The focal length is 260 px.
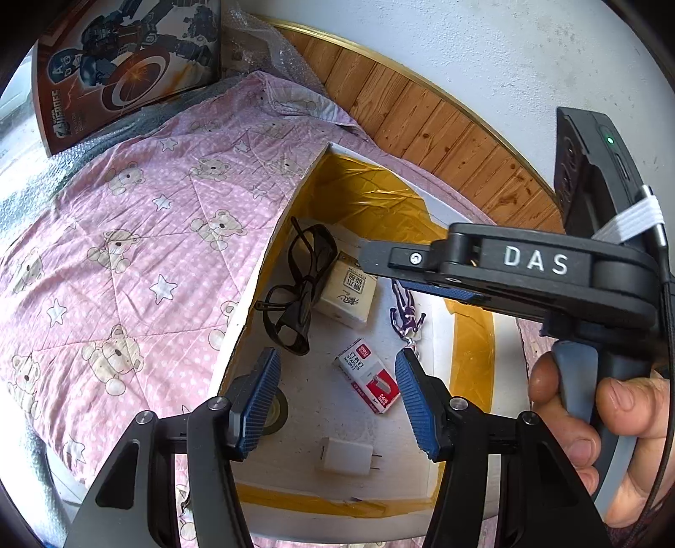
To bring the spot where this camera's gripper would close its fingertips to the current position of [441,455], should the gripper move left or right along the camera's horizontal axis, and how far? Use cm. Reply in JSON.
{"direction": "right", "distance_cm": 3.2}

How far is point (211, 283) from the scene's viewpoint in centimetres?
23.3

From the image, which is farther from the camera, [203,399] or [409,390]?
[203,399]

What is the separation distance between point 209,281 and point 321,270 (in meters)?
0.114

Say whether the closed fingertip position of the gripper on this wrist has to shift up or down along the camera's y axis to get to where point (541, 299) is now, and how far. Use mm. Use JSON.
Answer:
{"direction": "up", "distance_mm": 30}

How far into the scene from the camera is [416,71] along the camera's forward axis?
17.33 inches

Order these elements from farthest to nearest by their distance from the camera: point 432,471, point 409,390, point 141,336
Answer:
point 432,471 → point 141,336 → point 409,390

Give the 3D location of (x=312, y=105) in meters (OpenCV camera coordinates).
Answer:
(-0.059, -0.435, 0.513)

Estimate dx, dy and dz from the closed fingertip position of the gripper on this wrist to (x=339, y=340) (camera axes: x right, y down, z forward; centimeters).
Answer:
(0.2, 2.1, 13.0)

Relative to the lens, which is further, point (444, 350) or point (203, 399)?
point (444, 350)

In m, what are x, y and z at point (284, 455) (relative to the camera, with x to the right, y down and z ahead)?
(-0.044, 0.140, 0.178)

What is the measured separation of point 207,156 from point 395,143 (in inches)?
18.63

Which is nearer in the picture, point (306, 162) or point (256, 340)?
point (256, 340)

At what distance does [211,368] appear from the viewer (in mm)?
194

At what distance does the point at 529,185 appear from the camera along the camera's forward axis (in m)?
0.534

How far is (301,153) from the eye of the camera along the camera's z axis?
43.4 cm

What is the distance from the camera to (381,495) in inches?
7.22

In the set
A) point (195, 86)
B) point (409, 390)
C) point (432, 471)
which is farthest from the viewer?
point (195, 86)

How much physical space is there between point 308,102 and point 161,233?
0.482m

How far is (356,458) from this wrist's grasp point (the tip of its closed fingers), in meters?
0.119

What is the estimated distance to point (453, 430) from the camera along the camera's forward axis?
0.068m

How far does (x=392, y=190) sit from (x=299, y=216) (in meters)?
0.114

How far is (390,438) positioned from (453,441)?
0.191 metres

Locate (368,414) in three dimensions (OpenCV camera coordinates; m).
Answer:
(0.031, 0.124, 0.229)

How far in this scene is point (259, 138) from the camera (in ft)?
1.301

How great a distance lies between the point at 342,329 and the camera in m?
0.268

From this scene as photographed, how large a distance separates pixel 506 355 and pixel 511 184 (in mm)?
588
